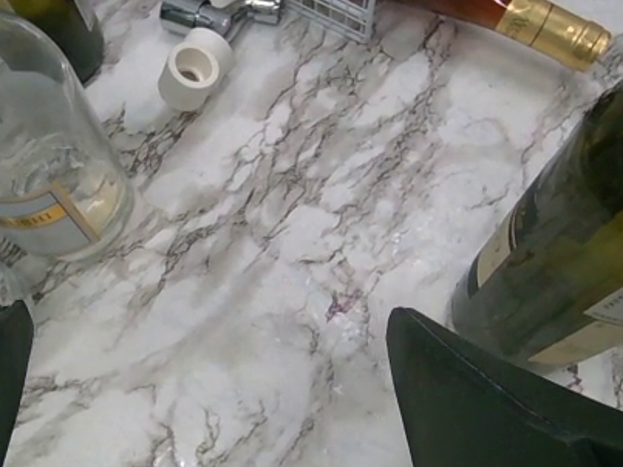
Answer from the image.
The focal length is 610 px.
[request] To set a block down between the wine bottle located at (609, 249) and the white cap located at (197, 64) in the image, which side of the white cap located at (197, 64) should it go on, left or right?
(1) right (2) left
[reply] (1)
[request] With x increasing toward the image's left edge, which of the white cap located at (197, 64) or the wine bottle located at (609, 249) has the smaller x?
(1) the white cap (2) the wine bottle
[reply] (2)
[request] If the wine bottle located at (609, 249) and the white cap located at (197, 64) swapped places, would the wine bottle located at (609, 249) look bigger to the camera afterward?
(1) yes (2) no
[reply] (2)
[request] If the wine bottle located at (609, 249) is ranked as more distant from the camera than the white cap located at (197, 64), is that ranking wrong or correct?
(1) wrong (2) correct
[reply] (1)
